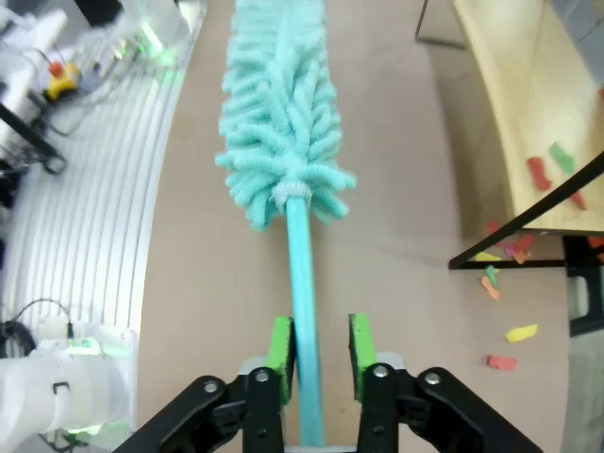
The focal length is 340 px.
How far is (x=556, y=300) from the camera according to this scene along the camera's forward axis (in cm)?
33.9

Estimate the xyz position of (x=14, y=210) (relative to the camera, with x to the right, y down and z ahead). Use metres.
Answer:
(-0.663, -0.061, 0.631)

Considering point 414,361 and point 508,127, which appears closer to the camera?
point 508,127

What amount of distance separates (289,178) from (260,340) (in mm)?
285

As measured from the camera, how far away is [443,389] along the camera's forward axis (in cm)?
8.7

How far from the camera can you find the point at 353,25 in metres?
0.501

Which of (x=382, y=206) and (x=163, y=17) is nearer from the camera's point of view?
(x=382, y=206)

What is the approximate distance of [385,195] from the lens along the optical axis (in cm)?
41.7

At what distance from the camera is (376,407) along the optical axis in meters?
0.088

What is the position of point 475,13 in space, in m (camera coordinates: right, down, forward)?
(0.211, -0.258, 0.299)

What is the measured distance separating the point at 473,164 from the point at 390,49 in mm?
229

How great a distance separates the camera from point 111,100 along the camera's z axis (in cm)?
70.1

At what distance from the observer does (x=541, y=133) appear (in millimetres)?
241

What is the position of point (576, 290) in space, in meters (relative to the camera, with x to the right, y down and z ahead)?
(0.369, 0.070, 0.335)

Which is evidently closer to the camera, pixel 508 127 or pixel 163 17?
pixel 508 127

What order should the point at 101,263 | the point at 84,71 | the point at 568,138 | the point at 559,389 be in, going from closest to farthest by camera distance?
the point at 568,138 → the point at 559,389 → the point at 101,263 → the point at 84,71

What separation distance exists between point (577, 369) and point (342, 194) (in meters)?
0.395

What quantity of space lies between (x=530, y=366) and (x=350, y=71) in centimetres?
47.8

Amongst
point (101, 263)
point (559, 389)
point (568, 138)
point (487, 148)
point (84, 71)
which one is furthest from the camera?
point (84, 71)

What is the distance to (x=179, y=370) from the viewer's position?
1.325ft

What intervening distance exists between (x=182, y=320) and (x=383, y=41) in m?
0.514

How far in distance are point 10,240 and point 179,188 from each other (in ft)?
1.701

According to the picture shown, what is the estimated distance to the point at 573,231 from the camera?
214 mm
